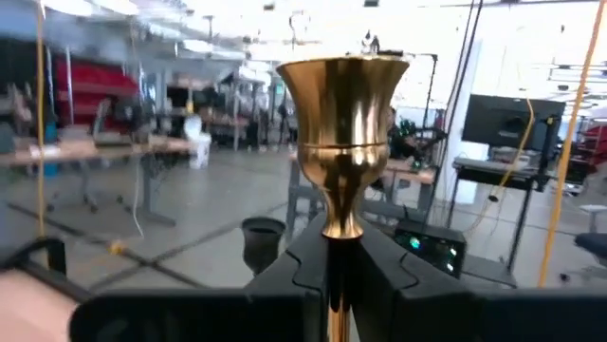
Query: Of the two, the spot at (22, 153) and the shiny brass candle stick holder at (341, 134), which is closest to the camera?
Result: The shiny brass candle stick holder at (341, 134) is closest.
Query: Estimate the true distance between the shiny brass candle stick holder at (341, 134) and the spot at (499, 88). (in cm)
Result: Roughly 445.5 centimeters in a straight line.
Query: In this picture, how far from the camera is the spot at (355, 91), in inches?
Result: I'd say 2.9 inches.
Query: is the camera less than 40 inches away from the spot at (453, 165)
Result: no
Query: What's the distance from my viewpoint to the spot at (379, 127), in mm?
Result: I'd say 80 millimeters.
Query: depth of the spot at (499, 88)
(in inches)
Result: The spot at (499, 88) sits about 146.1 inches away.
